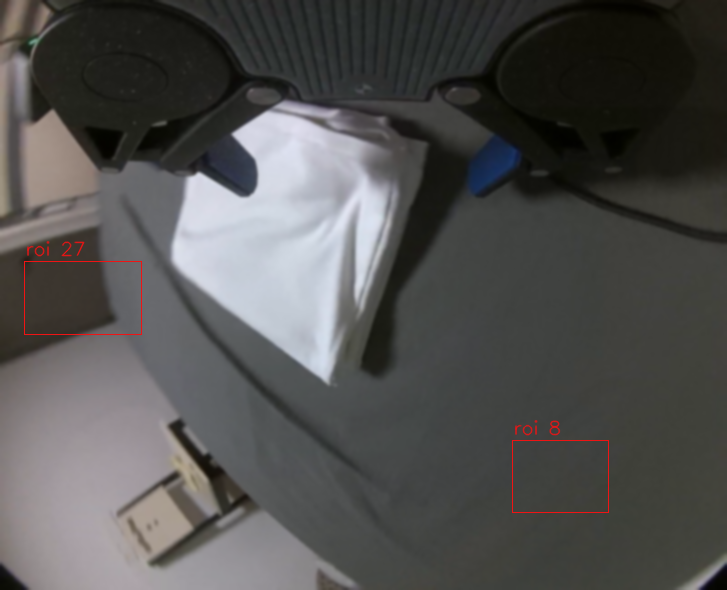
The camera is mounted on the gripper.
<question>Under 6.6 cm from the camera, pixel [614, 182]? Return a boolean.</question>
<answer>False</answer>
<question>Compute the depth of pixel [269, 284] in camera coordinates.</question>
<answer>Estimated at 25.2 cm.</answer>
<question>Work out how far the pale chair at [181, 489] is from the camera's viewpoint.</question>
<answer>I'd estimate 137.5 cm.</answer>
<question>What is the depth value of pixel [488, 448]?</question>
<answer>Around 20.6 cm.</answer>
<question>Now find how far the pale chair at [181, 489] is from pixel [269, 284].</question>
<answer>Around 182.2 cm.</answer>
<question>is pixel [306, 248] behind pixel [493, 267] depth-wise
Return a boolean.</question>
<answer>True</answer>
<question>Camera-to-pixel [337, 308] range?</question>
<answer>Looks like 21.6 cm.</answer>
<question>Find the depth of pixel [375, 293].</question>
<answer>I'd say 21.5 cm.</answer>
